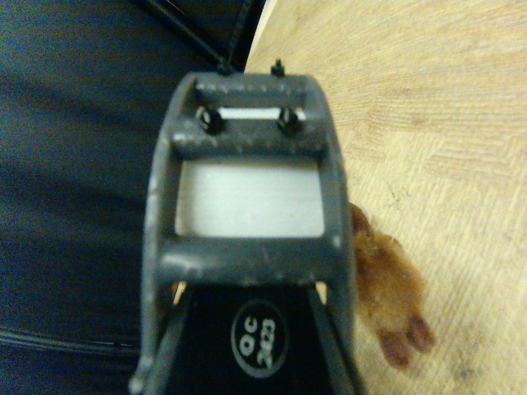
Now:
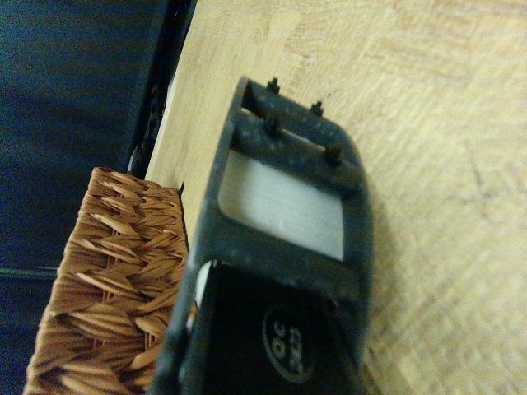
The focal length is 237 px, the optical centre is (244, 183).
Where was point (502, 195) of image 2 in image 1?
[402, 200]
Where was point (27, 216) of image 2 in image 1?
[86, 299]
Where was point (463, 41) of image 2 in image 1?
[381, 142]
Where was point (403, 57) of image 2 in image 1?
[360, 150]
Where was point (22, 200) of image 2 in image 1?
[85, 283]
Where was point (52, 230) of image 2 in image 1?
[104, 312]
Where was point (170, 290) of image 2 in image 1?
hidden
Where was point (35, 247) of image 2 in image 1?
[88, 331]
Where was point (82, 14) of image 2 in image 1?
[151, 134]
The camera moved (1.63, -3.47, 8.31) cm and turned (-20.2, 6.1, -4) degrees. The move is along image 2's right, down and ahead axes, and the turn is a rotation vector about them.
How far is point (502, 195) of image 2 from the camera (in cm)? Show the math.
In image 1: (402, 200)
Lens distortion: too large to triangulate
Depth ≈ 5.1 cm
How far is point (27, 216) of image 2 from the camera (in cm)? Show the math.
In image 1: (86, 299)
Lens distortion: small
With the camera's turn undone = (86, 299) rotated by (20.2, -6.1, 4) degrees = (60, 201)
Parallax in x = 60 - 27 = 33 px
Pixels from centre = 60 - 244 = -184 px
Depth = (focal length × move right - pixels from centre × move ahead) / parallax = (237 × 1.63 - (-184) × 8.31) / 33 = (386.31 - (-1529.04)) / 33 = 1915.35 / 33 = 58.0 cm
